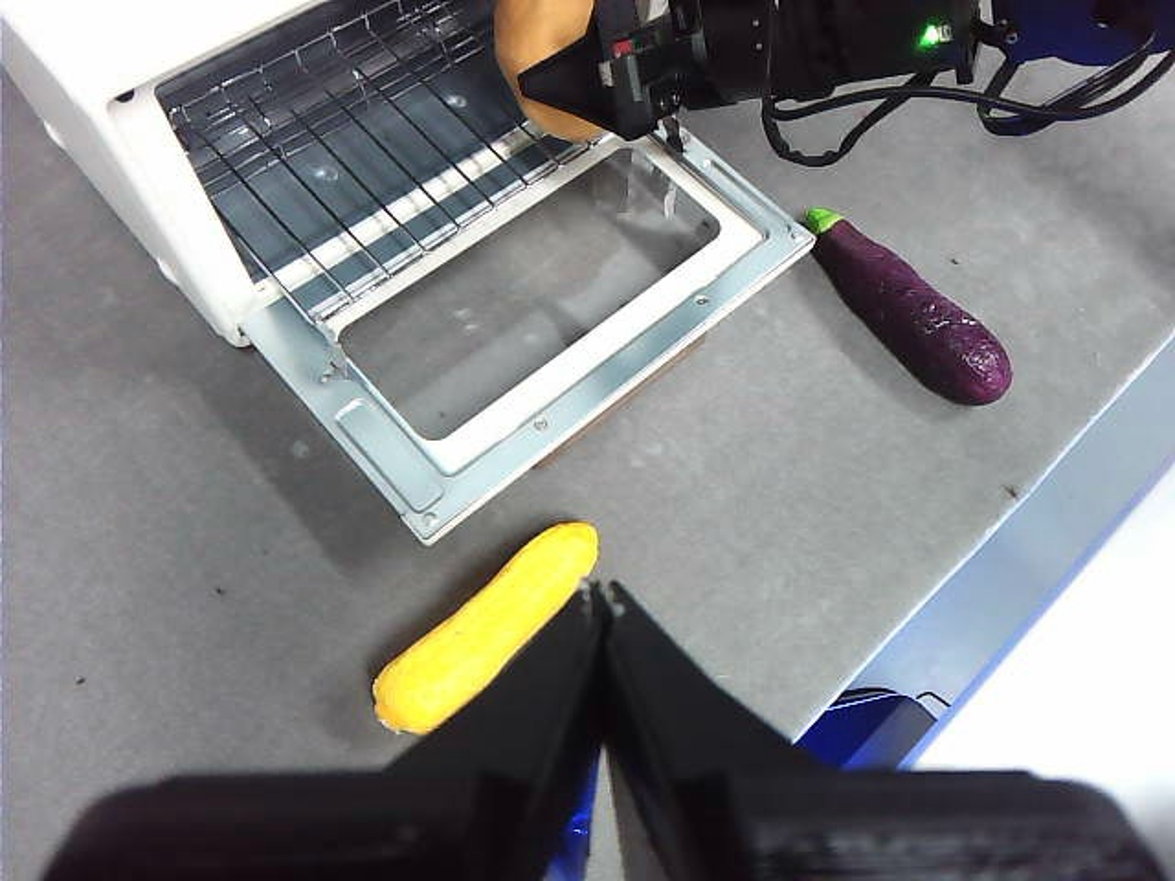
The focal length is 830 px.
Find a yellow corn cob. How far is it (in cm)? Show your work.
Position in the image: (483, 626)
Endpoints: (382, 722), (598, 535)
Apparent span = sqrt((598 - 382)^2 + (722 - 535)^2) = 286 px
Real span ≈ 13.5 cm
Distance from the camera = focal length * real span / apparent span = 830 * 13.5 / 286 = 39.2 cm
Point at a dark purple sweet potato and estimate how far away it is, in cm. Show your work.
Position in the image: (913, 312)
Endpoints: (877, 336), (923, 280)
Apparent span = sqrt((923 - 877)^2 + (336 - 280)^2) = 72 px
Real span ≈ 4.2 cm
Distance from the camera = focal length * real span / apparent span = 830 * 4.2 / 72 = 48.4 cm
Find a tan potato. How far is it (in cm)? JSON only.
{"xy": [537, 55], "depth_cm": 42.1}
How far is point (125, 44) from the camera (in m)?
0.304
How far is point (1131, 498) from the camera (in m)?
0.486
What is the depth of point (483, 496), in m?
0.409
